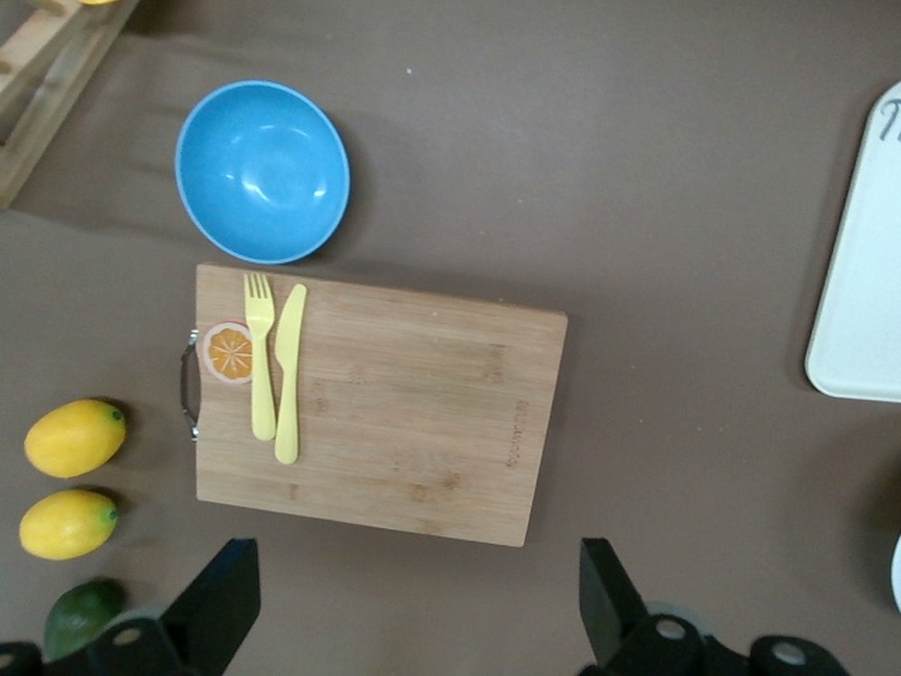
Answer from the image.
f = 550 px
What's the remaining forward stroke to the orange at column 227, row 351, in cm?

32.9 cm

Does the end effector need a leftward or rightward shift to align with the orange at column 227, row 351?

left

